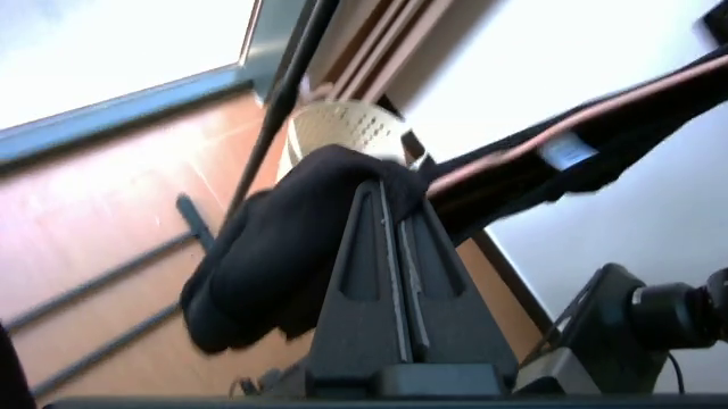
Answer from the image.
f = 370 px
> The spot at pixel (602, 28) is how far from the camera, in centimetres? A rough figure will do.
98
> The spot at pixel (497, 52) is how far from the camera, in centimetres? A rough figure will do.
119
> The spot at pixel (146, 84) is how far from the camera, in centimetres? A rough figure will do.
120
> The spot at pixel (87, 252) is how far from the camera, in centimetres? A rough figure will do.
96
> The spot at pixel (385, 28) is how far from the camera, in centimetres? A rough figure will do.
116
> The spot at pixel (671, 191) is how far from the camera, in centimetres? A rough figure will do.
101
